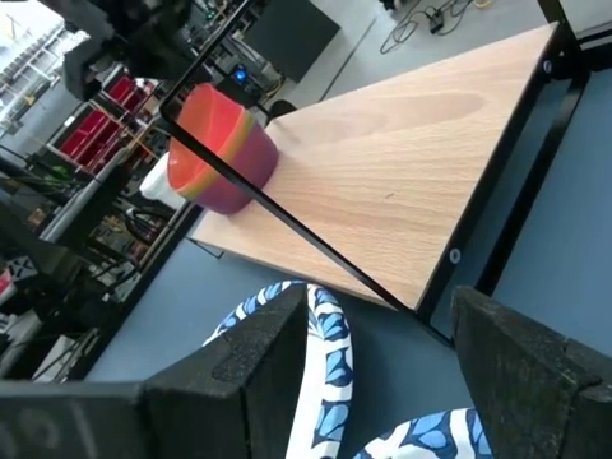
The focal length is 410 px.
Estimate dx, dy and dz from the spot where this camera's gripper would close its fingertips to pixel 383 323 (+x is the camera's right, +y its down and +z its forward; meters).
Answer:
(0.032, 0.044, 0.167)

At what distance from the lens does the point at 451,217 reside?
0.711ft

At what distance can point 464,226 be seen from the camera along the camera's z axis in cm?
21.2

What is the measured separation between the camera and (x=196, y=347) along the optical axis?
45.7cm

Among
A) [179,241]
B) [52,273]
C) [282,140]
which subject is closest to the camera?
[282,140]

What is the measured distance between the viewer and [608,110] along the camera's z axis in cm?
23.7

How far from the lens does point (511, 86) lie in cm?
24.4

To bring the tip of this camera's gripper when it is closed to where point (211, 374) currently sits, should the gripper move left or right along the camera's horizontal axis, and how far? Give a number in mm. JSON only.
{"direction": "left", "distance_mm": 34}

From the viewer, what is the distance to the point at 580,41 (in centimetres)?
26.3

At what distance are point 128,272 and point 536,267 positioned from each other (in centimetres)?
75.1

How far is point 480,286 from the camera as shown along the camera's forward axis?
231 millimetres

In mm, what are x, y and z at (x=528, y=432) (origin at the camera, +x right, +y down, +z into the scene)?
(37, 34, 65)

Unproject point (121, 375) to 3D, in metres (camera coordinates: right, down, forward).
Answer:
(-0.246, 0.197, 0.571)

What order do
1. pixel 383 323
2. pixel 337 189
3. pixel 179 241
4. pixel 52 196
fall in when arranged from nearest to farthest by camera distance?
pixel 383 323 < pixel 337 189 < pixel 179 241 < pixel 52 196

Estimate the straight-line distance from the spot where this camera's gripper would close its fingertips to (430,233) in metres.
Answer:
0.125

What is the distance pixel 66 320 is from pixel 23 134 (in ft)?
14.382

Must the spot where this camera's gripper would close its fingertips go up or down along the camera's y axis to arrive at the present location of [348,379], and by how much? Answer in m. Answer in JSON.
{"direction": "down", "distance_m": 0.057}

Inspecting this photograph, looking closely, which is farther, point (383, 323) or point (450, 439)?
point (383, 323)

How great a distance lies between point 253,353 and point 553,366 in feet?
0.155

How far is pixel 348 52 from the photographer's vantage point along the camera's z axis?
3627mm

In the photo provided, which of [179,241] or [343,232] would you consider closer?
[343,232]

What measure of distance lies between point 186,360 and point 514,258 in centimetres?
21.2

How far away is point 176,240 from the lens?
2.529ft

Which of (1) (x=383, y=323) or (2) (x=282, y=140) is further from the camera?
(2) (x=282, y=140)

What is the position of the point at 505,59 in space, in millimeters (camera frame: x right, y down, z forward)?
(135, -115, 265)

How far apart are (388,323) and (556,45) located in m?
0.211

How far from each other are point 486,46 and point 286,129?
286 millimetres
